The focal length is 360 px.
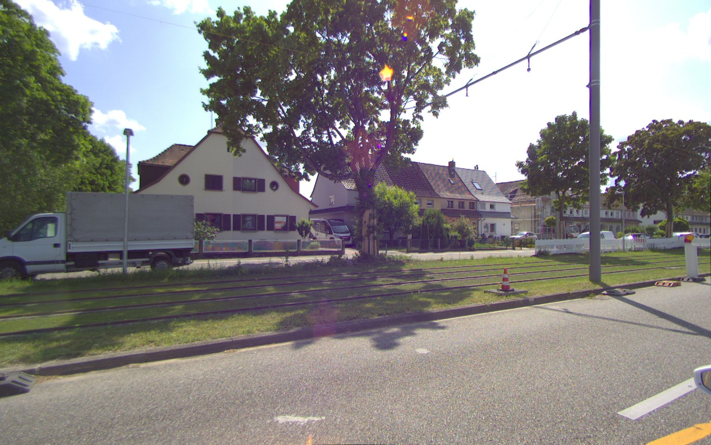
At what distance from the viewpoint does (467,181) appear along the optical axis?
49.9 meters

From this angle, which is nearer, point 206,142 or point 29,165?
point 29,165

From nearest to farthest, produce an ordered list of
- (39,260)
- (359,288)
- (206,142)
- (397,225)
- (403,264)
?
1. (359,288)
2. (39,260)
3. (403,264)
4. (206,142)
5. (397,225)

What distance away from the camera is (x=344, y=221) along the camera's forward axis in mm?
36304

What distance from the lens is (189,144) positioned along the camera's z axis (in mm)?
29934

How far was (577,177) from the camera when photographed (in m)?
25.6

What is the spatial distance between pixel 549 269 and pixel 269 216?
20973mm

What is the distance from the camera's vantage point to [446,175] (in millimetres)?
48614

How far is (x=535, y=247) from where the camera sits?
23.8 metres

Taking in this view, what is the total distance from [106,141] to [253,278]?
38916mm

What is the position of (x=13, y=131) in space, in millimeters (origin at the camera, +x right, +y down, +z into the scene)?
(-10451, -2714, 11047)

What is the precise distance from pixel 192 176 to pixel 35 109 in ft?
51.3

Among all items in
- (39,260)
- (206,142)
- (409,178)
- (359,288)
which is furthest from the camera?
(409,178)

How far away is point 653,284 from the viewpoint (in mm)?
10622

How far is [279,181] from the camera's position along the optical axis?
29661 millimetres

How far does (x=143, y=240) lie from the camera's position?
1274 centimetres

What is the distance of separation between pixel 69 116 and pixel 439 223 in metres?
25.3

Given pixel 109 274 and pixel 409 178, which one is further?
pixel 409 178

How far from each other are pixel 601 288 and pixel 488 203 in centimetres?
4216

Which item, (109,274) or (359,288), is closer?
(359,288)

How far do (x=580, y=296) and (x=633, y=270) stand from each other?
711 cm

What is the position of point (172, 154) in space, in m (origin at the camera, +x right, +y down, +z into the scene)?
(-14.38, -5.29, 28.26)

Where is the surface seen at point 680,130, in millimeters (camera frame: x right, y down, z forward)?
(28385, -8006, 32091)
